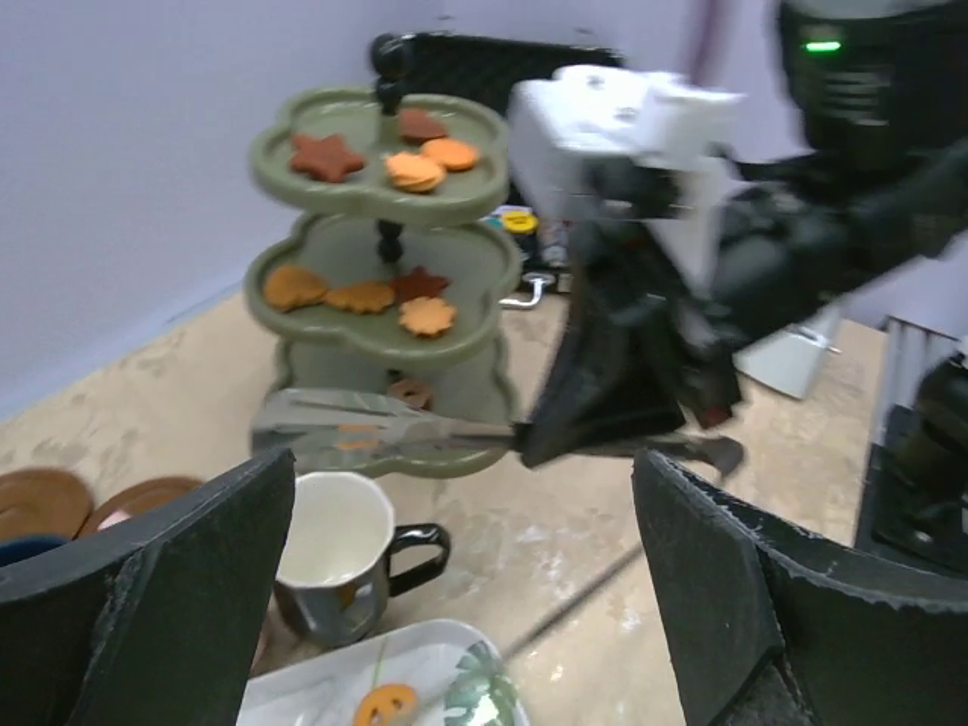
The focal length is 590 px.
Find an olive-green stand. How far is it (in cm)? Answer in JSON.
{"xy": [448, 212], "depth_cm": 38.3}
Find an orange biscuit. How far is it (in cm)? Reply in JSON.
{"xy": [456, 155], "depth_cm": 44.1}
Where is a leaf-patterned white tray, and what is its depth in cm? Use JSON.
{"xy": [431, 654], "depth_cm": 41.0}
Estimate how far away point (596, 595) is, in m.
0.46
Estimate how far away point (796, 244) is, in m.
0.20
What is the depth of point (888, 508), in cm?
53.2
